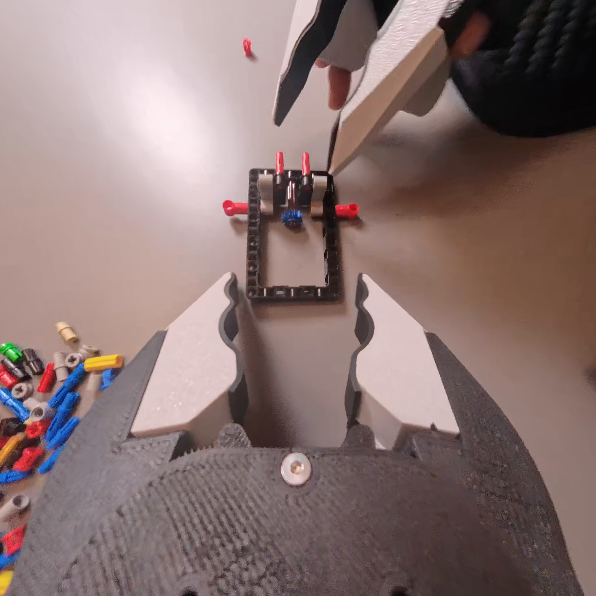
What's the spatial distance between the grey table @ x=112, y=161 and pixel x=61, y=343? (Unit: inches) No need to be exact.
In the real scene, the grey table @ x=112, y=161 and pixel x=61, y=343 are separated by 5 in, point to point.

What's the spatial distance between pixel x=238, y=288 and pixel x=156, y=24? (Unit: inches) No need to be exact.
In the real scene, pixel x=238, y=288 and pixel x=156, y=24 are separated by 10 in, point to point.

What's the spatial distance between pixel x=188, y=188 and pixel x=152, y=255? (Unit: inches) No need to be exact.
In the real scene, pixel x=188, y=188 and pixel x=152, y=255 are separated by 2 in, point to point.

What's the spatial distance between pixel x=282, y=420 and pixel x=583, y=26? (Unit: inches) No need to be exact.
In the real scene, pixel x=282, y=420 and pixel x=583, y=26 are separated by 15 in, point to point.

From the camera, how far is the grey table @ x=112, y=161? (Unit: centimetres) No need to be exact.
Measured from the camera, the grey table @ x=112, y=161 is 18 cm away.

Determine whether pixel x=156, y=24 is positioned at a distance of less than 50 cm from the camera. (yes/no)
yes

